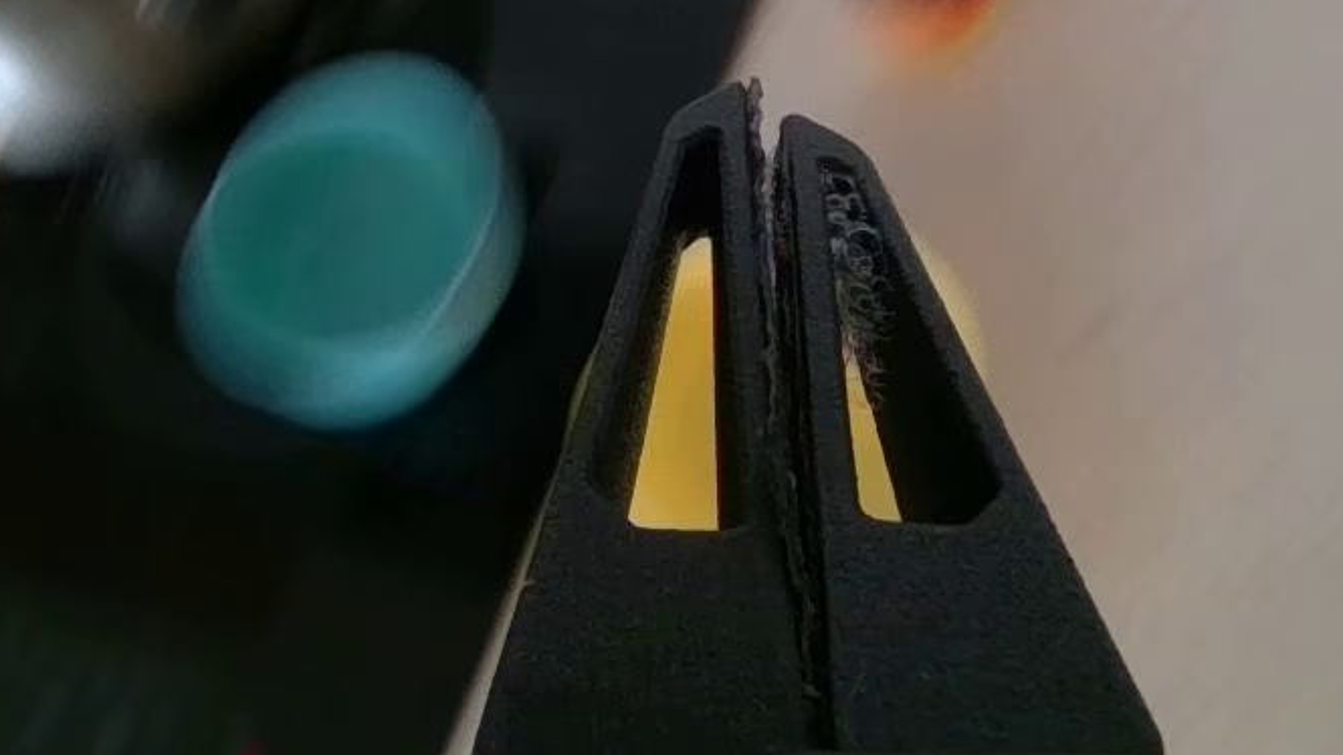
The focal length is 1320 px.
Prompt: Quick check: width of the blue bowl at pixel (354, 239)?
Response: 119 millimeters

